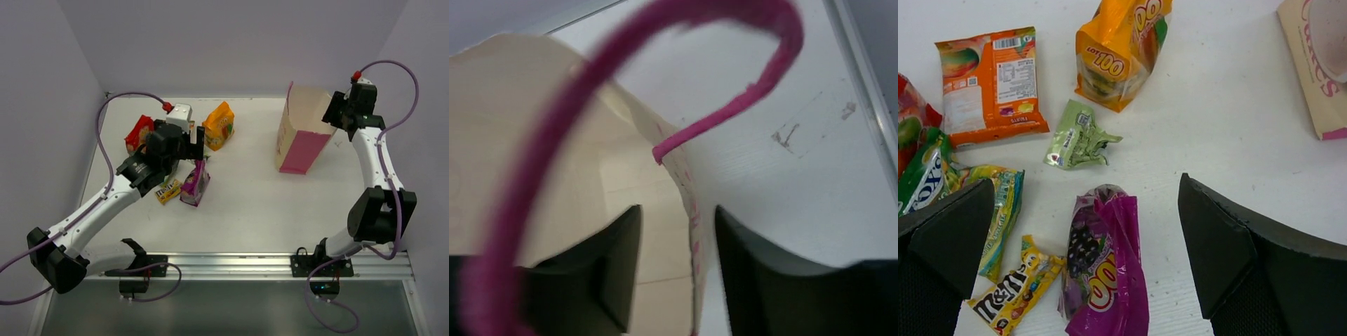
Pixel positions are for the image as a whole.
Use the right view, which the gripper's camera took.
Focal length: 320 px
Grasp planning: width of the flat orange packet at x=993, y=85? 12.0 cm
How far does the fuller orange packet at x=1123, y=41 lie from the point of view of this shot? 29.7 cm
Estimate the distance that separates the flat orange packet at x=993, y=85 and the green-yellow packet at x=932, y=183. 13.8 cm
